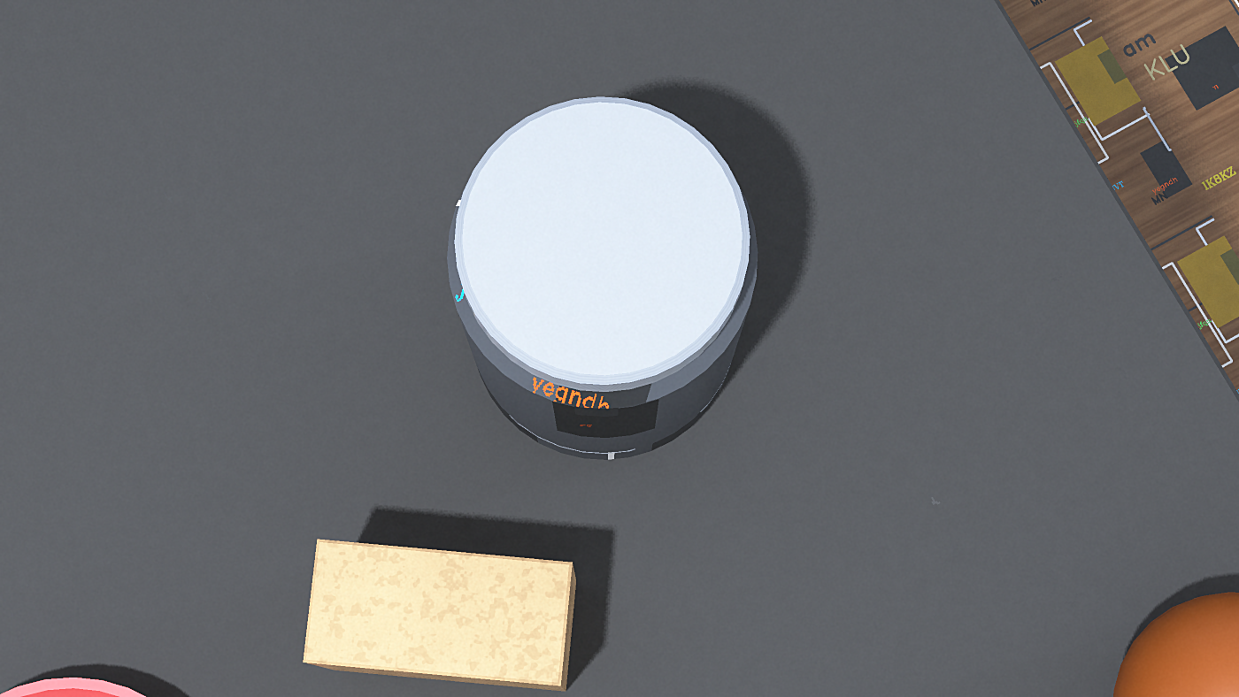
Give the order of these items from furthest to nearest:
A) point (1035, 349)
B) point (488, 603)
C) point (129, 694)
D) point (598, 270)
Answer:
1. point (1035, 349)
2. point (129, 694)
3. point (488, 603)
4. point (598, 270)

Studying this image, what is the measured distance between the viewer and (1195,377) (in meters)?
0.656

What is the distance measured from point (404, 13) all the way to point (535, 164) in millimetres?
158

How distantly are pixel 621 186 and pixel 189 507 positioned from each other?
0.191m

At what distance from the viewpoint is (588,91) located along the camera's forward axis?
67.1 centimetres

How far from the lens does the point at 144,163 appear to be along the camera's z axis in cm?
66.6

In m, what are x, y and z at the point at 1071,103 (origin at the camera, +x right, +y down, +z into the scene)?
(0.299, -0.162, 1.451)

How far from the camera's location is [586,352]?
1.728 ft

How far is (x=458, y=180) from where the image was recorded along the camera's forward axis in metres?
0.665

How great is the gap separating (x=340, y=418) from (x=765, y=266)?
5.32 inches

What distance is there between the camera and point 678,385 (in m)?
0.545

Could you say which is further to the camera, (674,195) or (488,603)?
(488,603)

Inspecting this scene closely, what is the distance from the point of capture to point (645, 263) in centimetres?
53.1

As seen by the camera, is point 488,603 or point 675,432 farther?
point 675,432

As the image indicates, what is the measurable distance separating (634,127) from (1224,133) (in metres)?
0.998

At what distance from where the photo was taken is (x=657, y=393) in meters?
0.544

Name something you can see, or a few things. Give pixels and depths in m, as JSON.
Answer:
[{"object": "jar", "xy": [603, 275], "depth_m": 0.530}]

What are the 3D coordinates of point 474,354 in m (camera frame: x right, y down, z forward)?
(-0.039, 0.002, 0.585)
